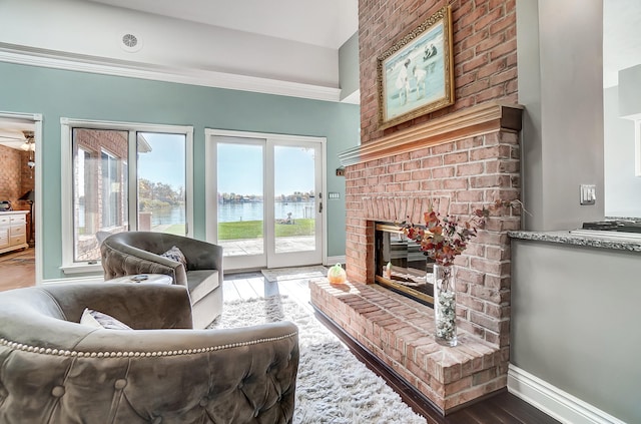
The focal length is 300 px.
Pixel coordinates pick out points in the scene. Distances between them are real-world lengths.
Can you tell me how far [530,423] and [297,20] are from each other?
458 centimetres

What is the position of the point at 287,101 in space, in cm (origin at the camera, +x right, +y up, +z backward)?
(-50, 169, -457)

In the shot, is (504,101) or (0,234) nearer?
(504,101)

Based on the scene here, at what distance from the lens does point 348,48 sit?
4.52 m

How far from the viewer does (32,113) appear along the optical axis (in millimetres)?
3439

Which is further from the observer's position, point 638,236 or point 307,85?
point 307,85

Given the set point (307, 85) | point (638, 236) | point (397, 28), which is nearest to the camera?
point (638, 236)

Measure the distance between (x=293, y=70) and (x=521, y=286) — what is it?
13.6 ft

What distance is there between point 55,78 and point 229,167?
2.19 m

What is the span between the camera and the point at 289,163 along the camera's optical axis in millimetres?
4695

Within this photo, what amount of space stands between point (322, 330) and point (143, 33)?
165 inches

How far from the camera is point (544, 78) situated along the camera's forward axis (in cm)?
153

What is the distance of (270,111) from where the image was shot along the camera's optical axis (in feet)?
14.7

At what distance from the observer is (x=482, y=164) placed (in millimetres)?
1686

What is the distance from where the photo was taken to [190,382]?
2.26 ft

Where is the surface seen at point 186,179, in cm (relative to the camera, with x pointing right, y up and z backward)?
(-183, 44, -407)

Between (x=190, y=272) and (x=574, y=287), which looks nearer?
(x=574, y=287)

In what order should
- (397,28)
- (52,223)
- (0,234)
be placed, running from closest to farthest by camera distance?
(397,28)
(52,223)
(0,234)

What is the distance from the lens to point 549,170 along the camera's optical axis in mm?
1562

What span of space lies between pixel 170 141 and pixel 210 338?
3.94 metres

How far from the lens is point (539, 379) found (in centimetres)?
153

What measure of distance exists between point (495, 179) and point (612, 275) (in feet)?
2.08

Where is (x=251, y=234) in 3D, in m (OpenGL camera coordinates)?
(-1.04, -0.33, -4.51)
